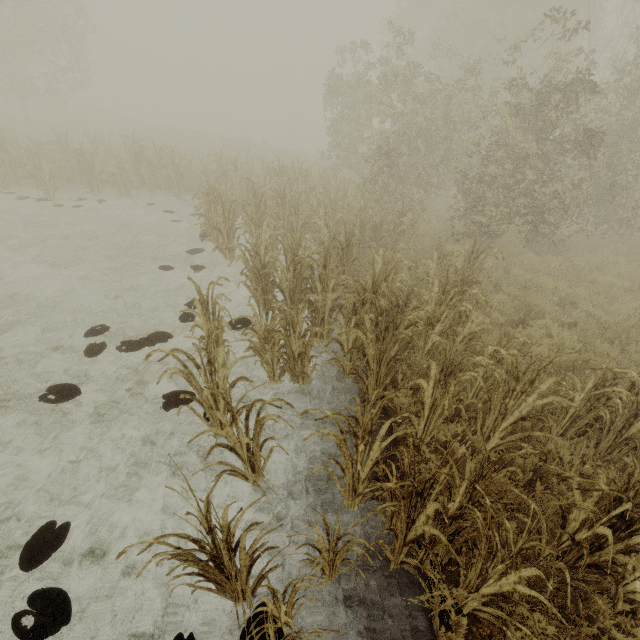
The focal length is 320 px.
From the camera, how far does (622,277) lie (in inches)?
367

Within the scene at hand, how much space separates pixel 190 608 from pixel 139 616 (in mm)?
478

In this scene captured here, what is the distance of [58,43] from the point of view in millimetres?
21188

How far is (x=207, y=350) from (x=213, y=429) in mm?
866

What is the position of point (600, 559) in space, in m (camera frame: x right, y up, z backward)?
(2.36, -2.01, -2.69)

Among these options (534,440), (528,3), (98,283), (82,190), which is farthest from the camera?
(528,3)

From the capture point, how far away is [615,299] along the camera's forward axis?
8305mm

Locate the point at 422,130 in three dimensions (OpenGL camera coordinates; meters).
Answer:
(3.91, 7.24, -12.22)

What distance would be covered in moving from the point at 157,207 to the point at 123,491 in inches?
451

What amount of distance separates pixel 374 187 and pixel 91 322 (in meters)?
10.1

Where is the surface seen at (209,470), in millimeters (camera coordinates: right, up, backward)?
(-1470, -2003, -4258)

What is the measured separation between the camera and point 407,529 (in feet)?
9.62

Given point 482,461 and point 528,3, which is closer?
point 482,461

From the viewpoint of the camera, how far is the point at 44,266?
830 cm

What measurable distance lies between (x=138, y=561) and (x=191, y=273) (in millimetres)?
6686

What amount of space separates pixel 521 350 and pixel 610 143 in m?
10.1

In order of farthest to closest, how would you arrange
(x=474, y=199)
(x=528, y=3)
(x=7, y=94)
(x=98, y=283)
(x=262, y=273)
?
(x=7, y=94), (x=528, y=3), (x=474, y=199), (x=98, y=283), (x=262, y=273)

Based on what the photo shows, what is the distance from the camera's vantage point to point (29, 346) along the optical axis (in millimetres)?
5949

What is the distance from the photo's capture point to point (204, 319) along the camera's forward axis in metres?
5.01

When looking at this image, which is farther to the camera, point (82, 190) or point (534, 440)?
point (82, 190)

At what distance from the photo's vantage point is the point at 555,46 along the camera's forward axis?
845cm

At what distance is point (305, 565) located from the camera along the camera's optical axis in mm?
3398

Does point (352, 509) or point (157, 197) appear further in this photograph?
point (157, 197)
